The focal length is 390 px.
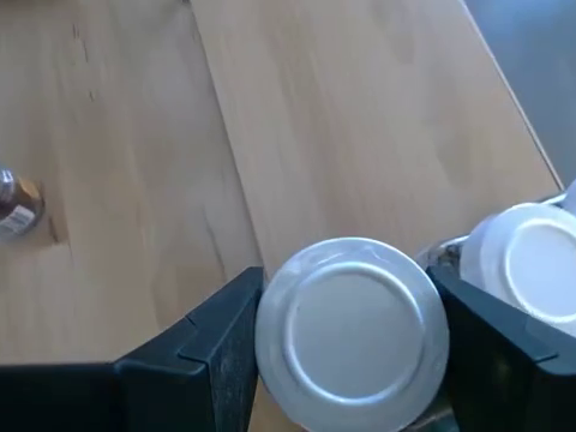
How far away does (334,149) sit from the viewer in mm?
243

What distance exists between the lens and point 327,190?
234mm

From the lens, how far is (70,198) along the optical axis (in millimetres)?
271

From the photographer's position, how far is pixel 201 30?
0.27 m

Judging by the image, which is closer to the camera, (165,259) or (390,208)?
(390,208)

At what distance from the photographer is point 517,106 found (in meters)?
0.26

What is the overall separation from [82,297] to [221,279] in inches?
3.43

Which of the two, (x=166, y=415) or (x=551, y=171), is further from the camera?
(x=551, y=171)

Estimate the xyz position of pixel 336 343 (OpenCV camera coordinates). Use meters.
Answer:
(0.011, 0.028, 0.083)

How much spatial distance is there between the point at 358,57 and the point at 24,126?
0.24 m

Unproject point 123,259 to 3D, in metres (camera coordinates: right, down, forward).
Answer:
(-0.107, 0.029, 0.259)

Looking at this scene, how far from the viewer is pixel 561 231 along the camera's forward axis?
11.6 cm

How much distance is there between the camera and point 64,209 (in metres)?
0.27

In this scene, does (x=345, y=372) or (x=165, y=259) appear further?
(x=165, y=259)

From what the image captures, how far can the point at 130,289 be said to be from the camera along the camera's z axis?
0.832 ft

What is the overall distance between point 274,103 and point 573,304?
196mm

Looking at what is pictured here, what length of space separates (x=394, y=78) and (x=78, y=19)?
0.834 ft

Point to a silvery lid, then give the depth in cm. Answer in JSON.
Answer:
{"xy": [352, 324], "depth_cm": 8.4}
